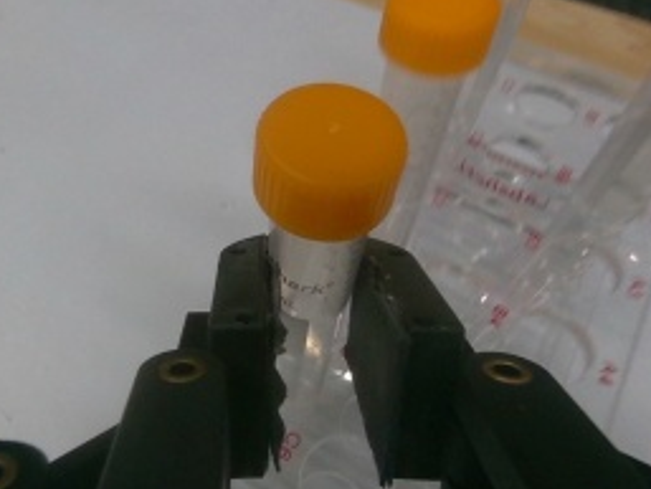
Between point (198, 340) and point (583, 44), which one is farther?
point (583, 44)

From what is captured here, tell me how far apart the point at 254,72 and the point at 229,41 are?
27 mm

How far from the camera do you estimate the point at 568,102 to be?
27.2cm

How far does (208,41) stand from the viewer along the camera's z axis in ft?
0.917

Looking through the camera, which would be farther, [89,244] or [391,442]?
[89,244]

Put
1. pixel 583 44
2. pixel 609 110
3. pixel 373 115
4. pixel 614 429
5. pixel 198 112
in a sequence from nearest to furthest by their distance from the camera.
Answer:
pixel 373 115 → pixel 614 429 → pixel 198 112 → pixel 609 110 → pixel 583 44

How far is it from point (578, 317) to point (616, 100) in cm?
12.3

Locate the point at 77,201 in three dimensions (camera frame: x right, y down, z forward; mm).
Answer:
(-104, -18, 219)

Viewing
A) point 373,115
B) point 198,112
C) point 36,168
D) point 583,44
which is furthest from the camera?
point 583,44

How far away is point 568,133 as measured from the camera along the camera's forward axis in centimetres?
26.1

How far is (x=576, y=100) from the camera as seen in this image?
27.3 centimetres

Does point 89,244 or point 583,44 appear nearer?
point 89,244

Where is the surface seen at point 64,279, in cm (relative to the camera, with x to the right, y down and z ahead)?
(-10.0, 1.3, 20.0)

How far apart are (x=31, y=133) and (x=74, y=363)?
0.118 meters

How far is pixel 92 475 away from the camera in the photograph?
62mm

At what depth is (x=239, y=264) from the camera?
91mm

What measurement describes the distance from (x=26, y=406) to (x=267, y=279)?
0.439 feet

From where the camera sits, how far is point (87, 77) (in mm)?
260

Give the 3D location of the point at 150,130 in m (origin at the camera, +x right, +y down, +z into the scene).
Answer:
(-0.080, -0.052, 0.244)

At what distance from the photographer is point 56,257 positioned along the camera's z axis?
20.4cm

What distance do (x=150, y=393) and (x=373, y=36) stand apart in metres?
0.261

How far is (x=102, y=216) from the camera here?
8.51 inches
